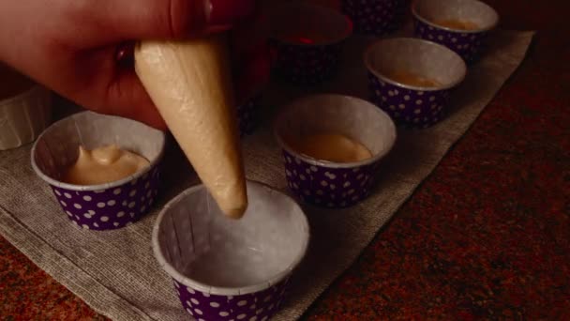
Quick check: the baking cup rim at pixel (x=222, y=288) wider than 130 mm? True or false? False
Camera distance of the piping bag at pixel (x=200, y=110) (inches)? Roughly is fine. 13 in
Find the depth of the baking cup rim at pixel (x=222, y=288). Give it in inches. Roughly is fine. 15 in
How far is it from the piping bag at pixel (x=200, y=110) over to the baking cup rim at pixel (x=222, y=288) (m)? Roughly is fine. 0.08 m
